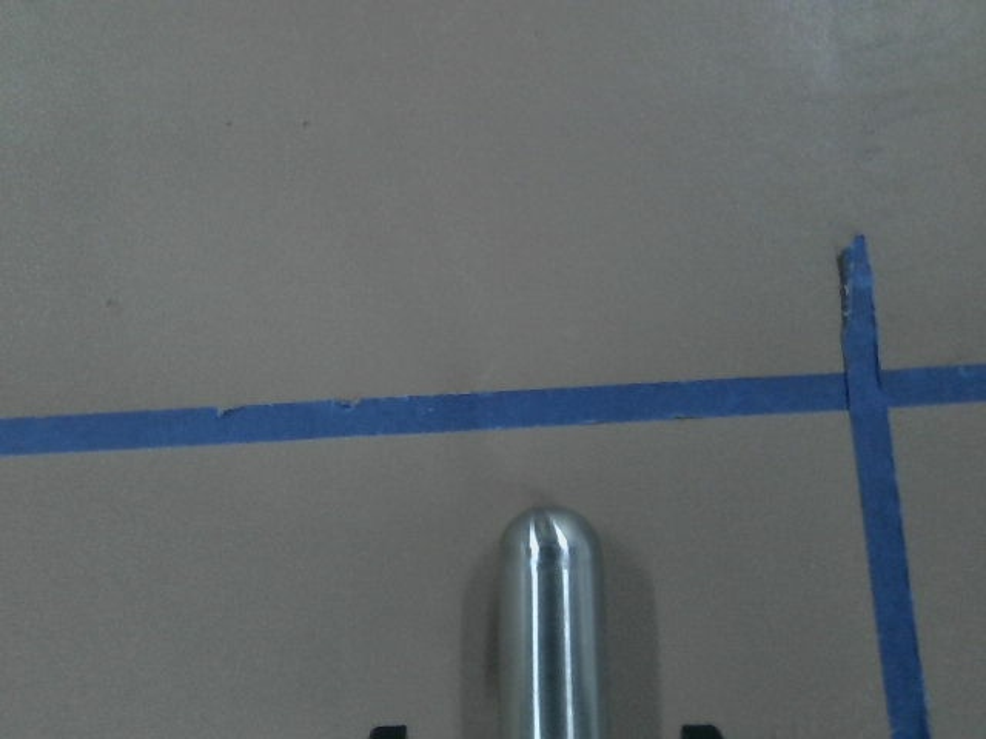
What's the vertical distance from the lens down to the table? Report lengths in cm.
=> 18.6 centimeters
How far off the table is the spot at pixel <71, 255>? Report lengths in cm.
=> 0.0 centimeters
